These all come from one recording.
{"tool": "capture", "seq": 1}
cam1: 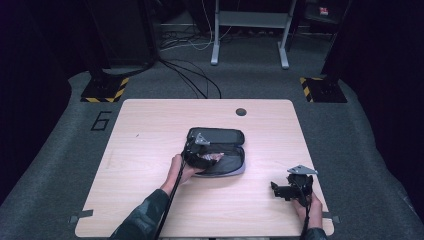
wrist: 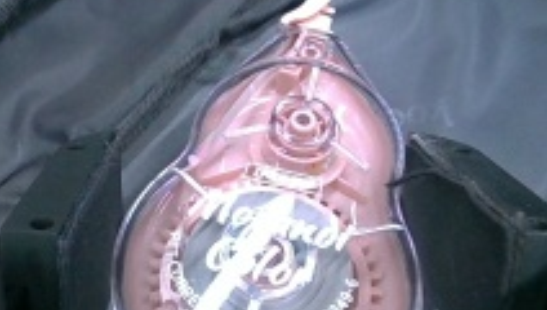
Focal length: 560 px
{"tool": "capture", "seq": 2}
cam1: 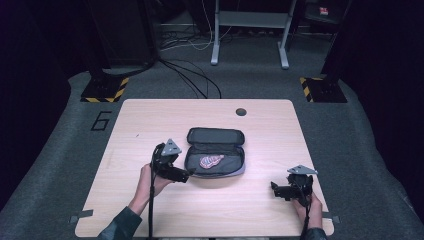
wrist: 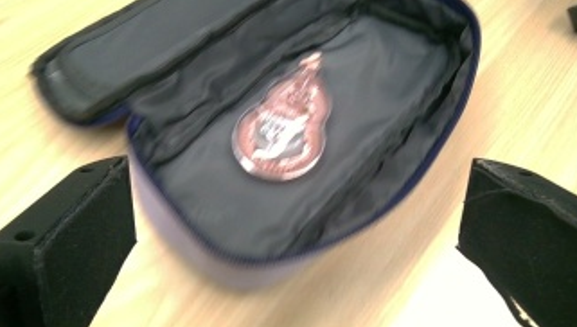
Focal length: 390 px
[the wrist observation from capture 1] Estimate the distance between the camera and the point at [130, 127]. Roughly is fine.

14cm

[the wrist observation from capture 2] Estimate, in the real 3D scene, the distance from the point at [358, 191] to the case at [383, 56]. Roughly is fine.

10cm

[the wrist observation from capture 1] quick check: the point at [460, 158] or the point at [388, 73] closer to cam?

the point at [460, 158]

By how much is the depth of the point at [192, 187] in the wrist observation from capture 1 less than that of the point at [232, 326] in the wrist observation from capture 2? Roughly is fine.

10cm

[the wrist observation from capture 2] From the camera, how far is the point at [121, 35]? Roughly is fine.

25cm

